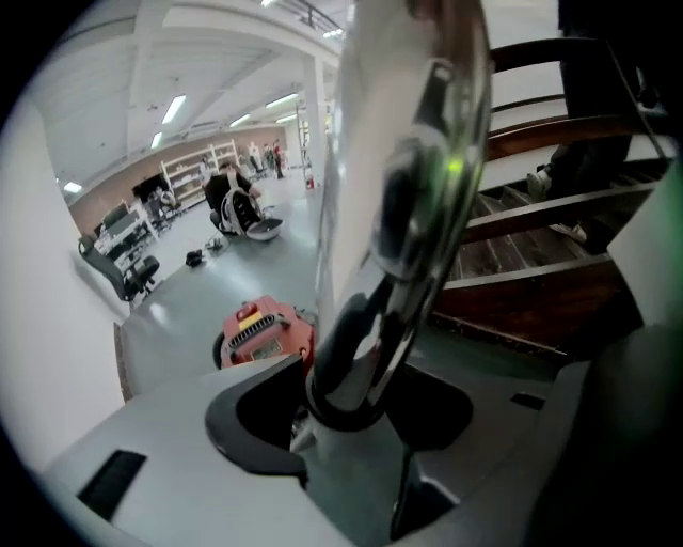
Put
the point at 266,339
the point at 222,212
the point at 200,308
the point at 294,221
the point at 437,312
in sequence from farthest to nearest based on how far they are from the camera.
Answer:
the point at 294,221 → the point at 222,212 → the point at 200,308 → the point at 437,312 → the point at 266,339

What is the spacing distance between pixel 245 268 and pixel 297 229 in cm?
64.9

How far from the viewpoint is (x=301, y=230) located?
5.008 ft

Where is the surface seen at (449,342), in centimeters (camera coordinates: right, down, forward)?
(53.5, 33.4, 67.9)

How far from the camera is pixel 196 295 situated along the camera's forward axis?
3.163 feet

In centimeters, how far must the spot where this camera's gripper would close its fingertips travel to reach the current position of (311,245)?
127.0

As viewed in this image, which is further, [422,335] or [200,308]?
[200,308]

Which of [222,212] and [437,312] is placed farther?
[222,212]

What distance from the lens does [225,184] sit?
3.995 ft

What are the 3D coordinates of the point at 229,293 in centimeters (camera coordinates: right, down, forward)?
(-76.0, 12.4, 96.5)

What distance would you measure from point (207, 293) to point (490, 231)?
1533mm

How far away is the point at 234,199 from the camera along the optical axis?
4.162 feet

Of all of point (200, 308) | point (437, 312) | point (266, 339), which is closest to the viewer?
point (266, 339)

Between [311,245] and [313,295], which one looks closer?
[313,295]

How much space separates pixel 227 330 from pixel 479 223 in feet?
2.274

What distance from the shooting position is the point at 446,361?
2.026ft

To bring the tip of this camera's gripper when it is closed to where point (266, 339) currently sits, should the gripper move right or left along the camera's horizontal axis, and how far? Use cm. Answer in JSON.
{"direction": "left", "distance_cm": 16.3}

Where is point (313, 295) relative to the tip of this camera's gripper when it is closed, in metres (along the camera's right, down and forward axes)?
(-0.175, 0.065, 0.813)

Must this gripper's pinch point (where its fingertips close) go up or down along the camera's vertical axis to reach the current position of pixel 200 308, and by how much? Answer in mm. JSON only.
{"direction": "down", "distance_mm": 172}

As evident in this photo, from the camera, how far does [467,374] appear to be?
1.797 ft

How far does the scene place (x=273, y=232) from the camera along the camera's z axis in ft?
4.560

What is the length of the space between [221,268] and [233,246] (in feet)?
1.144

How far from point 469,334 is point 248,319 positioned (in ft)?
3.085

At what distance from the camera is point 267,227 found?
1523mm

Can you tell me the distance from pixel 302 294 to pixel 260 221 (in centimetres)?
114.1

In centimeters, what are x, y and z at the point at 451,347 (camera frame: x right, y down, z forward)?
(53.6, 35.5, 65.9)

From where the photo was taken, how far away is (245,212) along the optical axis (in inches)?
56.02
